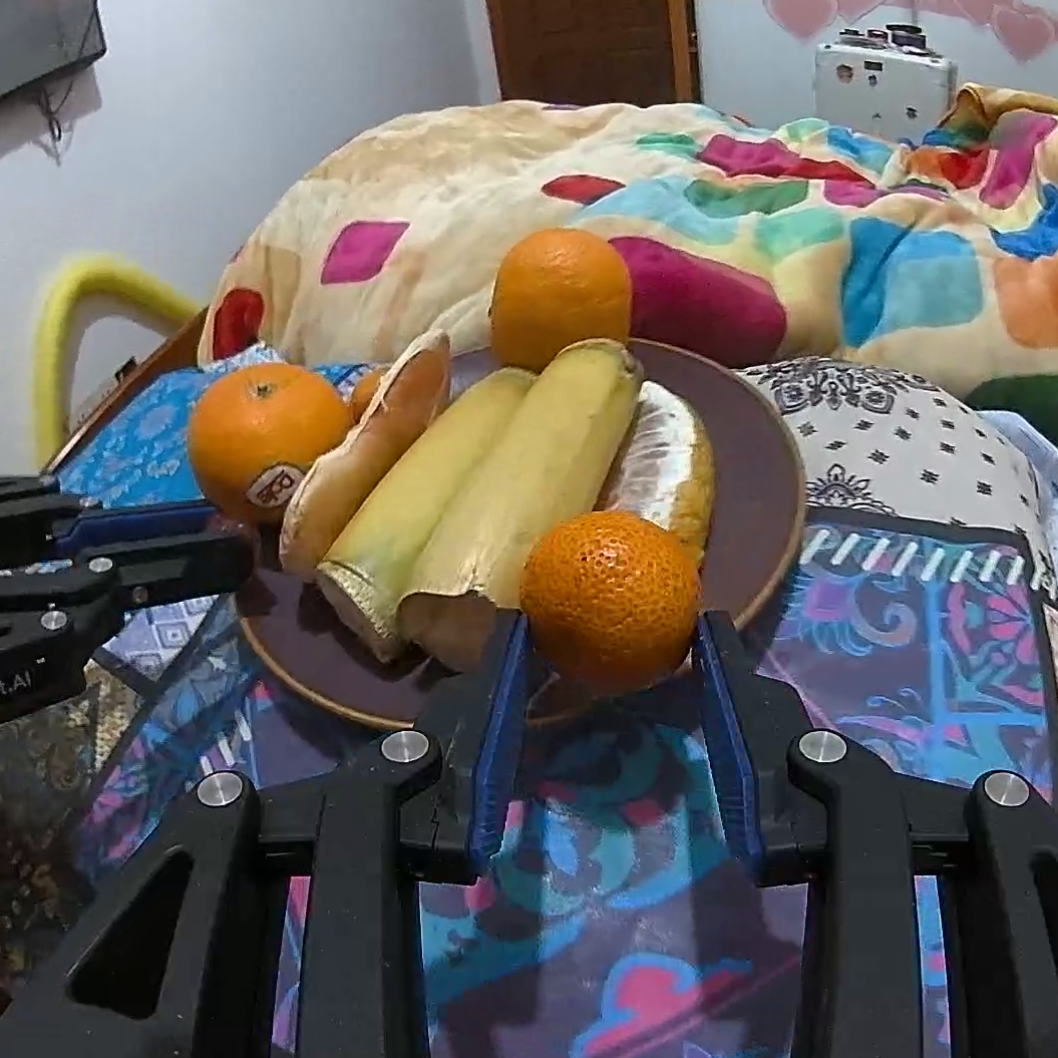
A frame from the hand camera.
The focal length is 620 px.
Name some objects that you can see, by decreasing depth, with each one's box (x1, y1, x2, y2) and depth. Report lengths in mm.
- peeled citrus piece: [280, 330, 451, 580]; 203 mm
- peeled citrus piece: [598, 382, 714, 566]; 179 mm
- brown plate: [238, 341, 804, 729]; 172 mm
- yellow corn cob: [400, 340, 642, 670]; 160 mm
- yellow corn cob: [317, 368, 536, 662]; 149 mm

